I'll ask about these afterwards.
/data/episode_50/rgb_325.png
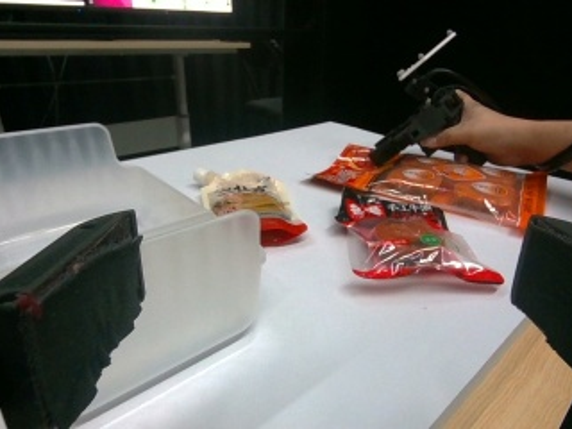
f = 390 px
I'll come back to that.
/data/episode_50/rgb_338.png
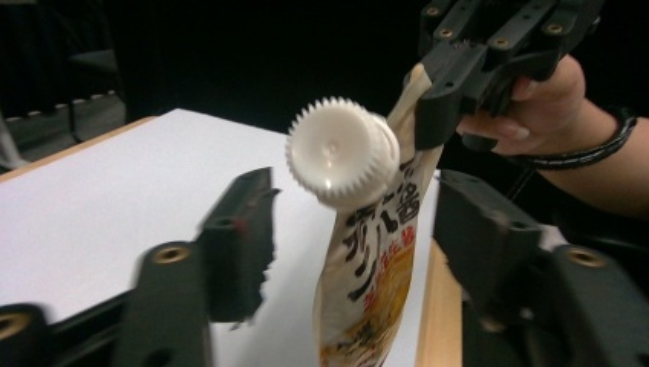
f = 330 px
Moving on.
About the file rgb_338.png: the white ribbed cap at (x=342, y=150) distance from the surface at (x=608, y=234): 37.8 centimetres
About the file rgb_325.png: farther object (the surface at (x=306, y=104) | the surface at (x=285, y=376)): the surface at (x=306, y=104)
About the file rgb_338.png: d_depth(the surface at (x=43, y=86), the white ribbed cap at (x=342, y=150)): 183.9 centimetres
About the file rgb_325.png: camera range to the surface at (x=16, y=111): 168.3 centimetres
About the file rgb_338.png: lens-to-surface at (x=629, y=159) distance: 29.1 centimetres
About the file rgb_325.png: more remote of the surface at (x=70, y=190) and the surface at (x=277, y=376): the surface at (x=70, y=190)
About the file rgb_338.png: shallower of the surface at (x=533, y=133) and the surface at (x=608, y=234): the surface at (x=533, y=133)
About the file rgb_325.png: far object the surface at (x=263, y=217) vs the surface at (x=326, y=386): the surface at (x=263, y=217)
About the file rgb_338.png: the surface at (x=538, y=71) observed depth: 14.6 centimetres
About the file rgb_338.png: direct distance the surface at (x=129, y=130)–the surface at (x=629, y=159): 65.3 centimetres
